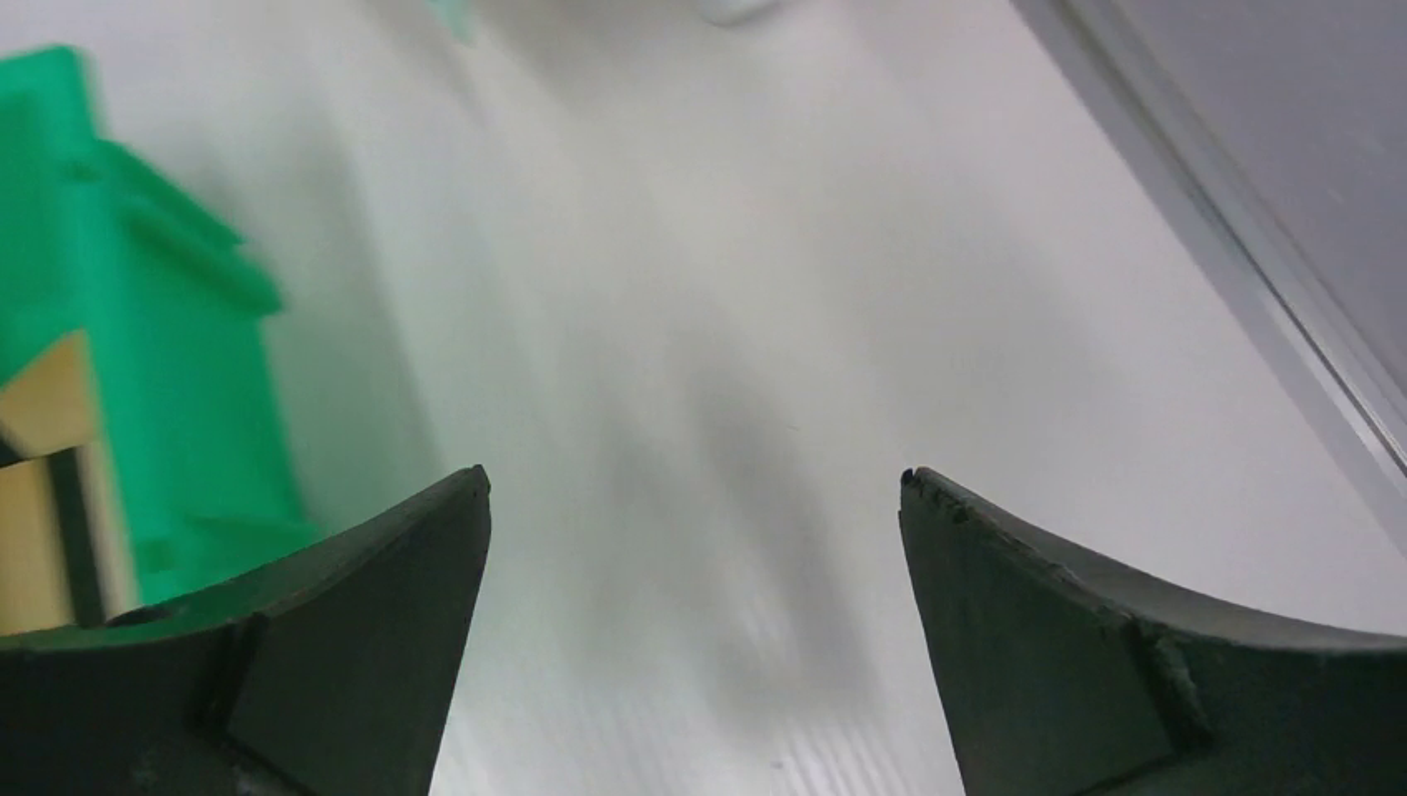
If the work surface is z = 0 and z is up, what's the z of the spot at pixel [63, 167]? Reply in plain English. Its height is 77 millimetres.
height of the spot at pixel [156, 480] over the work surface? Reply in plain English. Its height is 75 millimetres.
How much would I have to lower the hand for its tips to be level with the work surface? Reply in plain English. The drop is 70 millimetres.
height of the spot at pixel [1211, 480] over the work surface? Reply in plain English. It's 0 millimetres up.
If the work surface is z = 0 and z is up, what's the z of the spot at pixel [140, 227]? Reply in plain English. It's 64 millimetres up.
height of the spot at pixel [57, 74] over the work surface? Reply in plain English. Its height is 78 millimetres.
